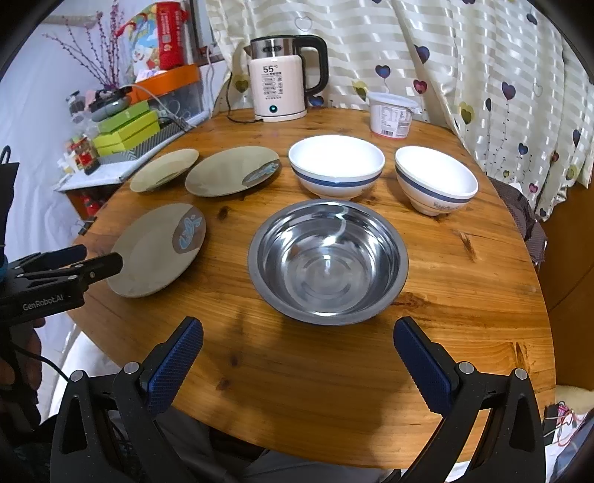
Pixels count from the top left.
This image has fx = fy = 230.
The estimated width of the steel bowl seen at 329,260 is 0.127 meters.
From the viewpoint of this photo, the steel bowl seen at 329,260 is 0.219 meters away.
